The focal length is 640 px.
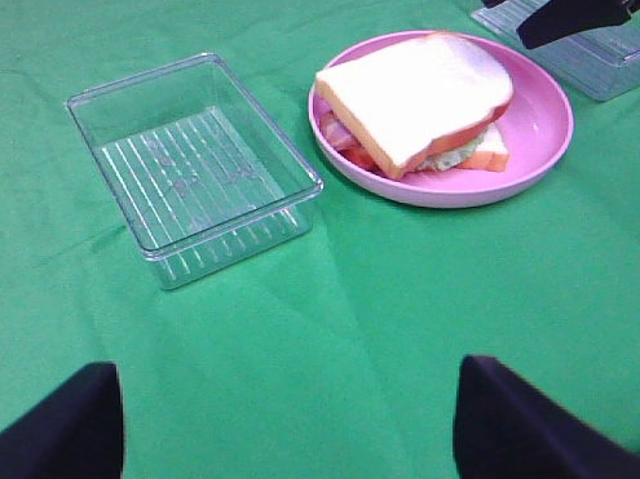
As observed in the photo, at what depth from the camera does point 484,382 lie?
0.350 ft

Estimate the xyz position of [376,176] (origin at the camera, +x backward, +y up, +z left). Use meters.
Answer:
(-0.483, 0.048, -0.043)

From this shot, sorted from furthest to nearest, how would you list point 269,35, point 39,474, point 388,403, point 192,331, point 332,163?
point 269,35 → point 332,163 → point 192,331 → point 388,403 → point 39,474

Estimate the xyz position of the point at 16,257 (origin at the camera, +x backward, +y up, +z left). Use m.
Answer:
(-0.458, -0.013, 0.222)

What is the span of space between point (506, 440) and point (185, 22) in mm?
647

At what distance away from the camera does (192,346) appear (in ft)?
1.35

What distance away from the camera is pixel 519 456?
0.10 m

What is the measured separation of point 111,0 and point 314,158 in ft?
1.11

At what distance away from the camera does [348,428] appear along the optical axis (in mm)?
380

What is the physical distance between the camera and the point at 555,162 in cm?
48.7

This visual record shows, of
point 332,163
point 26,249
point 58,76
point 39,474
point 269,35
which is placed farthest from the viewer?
point 269,35

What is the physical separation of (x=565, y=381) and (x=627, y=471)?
1.136 ft

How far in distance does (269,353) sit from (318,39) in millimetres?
366

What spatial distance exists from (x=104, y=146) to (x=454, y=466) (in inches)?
14.75

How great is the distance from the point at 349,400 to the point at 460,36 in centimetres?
36.0

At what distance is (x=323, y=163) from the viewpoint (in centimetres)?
52.9

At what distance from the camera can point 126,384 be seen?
0.39m

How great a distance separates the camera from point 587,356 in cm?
41.6

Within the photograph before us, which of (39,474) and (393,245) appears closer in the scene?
(39,474)

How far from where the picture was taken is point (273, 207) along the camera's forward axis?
1.413ft

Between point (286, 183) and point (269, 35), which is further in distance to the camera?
point (269, 35)

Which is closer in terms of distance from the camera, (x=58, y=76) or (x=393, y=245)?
(x=393, y=245)

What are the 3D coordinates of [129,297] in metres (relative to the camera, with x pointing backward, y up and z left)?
(-0.437, -0.040, 0.132)
